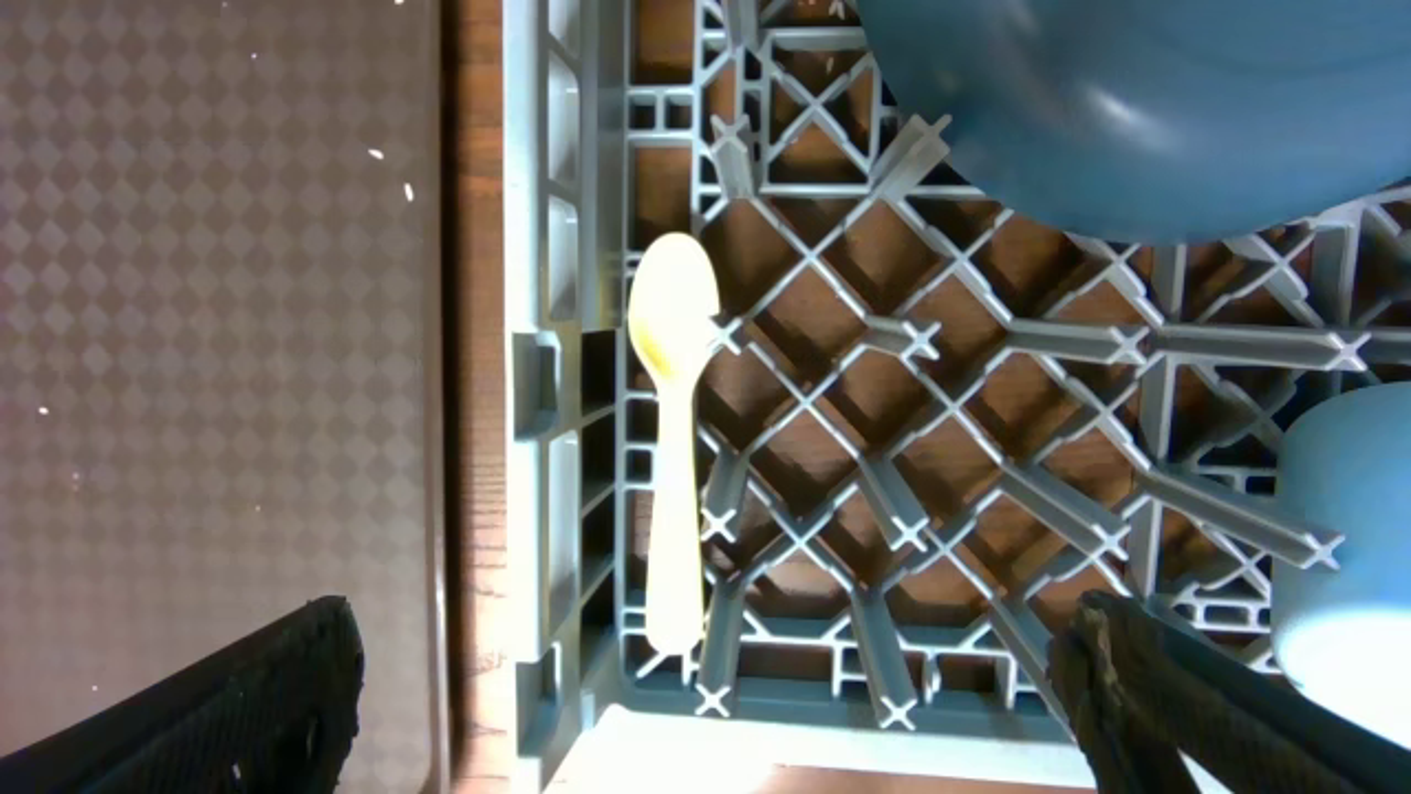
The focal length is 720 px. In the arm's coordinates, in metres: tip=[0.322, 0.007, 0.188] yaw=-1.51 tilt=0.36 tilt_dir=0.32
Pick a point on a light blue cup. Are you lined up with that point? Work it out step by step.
Light blue cup: at (1345, 455)
Where the gripper would land: (745, 450)
Error right in the image ≈ 0.176 m
Error up in the image ≈ 0.009 m
Image right, in the arm's axes = (cos(yaw), sin(yaw)) = (cos(-1.51), sin(-1.51)) = (0.061, -0.998)
Image up, in the arm's axes = (-sin(yaw), cos(yaw)) = (0.998, 0.061)
Move = error right * image right + error up * image up = 0.176 * (0.061, -0.998) + 0.009 * (0.998, 0.061) = (0.020, -0.175) m
Target = tip + move = (0.322, 0.007) + (0.020, -0.175) = (0.342, -0.168) m
Distance to move = sqrt(0.020^2 + (-0.175)^2) = 0.176 m
Lined up (within 0.02 m)? 0.176 >= 0.02, so no
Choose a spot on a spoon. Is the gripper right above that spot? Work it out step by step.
Spoon: at (673, 305)
Where the gripper would land: (745, 450)
Error right in the image ≈ -0.026 m
Error up in the image ≈ 0.053 m
Image right, in the arm's axes = (cos(yaw), sin(yaw)) = (cos(-1.51), sin(-1.51)) = (0.061, -0.998)
Image up, in the arm's axes = (-sin(yaw), cos(yaw)) = (0.998, 0.061)
Move = error right * image right + error up * image up = -0.026 * (0.061, -0.998) + 0.053 * (0.998, 0.061) = (0.051, 0.029) m
Target = tip + move = (0.322, 0.007) + (0.051, 0.029) = (0.373, 0.036) m
Distance to move = sqrt(0.051^2 + 0.029^2) = 0.059 m
Lined up (within 0.02 m)? 0.059 >= 0.02, so no
